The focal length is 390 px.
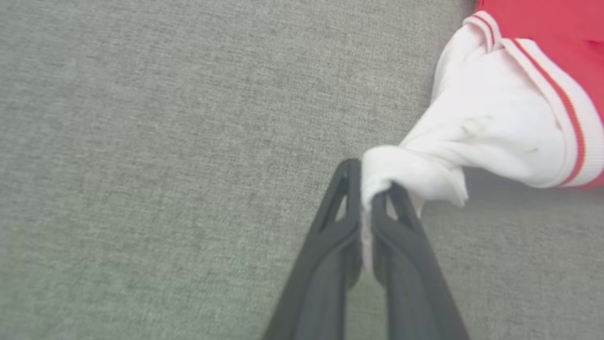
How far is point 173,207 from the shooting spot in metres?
0.15

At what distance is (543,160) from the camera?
112 mm

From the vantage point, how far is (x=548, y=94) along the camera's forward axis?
0.383ft

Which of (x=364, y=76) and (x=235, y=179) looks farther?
(x=364, y=76)

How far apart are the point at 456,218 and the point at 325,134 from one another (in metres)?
0.06

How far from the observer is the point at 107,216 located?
14.5cm

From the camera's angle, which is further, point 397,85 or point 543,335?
point 397,85

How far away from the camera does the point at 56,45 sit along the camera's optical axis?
0.17 meters

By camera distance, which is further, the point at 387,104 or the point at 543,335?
the point at 387,104

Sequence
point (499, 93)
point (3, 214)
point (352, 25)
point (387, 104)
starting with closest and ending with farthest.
1. point (499, 93)
2. point (3, 214)
3. point (387, 104)
4. point (352, 25)

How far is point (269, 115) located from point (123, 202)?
59mm

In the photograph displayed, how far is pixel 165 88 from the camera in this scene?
0.17 meters

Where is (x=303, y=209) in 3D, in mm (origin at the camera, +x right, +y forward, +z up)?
(1, 147, -14)

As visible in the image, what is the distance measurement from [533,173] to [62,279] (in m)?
0.15

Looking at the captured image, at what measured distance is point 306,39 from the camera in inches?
7.18

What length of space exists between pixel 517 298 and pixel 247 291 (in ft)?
0.32

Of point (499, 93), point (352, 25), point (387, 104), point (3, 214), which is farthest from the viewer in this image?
point (352, 25)

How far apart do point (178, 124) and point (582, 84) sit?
150mm

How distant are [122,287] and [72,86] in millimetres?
82

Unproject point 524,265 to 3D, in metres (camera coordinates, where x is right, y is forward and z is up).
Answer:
(0.086, 0.142, -0.038)

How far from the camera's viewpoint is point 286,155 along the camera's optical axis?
0.16 meters

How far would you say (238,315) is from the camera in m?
0.13

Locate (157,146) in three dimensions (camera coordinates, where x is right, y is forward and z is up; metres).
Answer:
(-0.052, 0.156, 0.009)
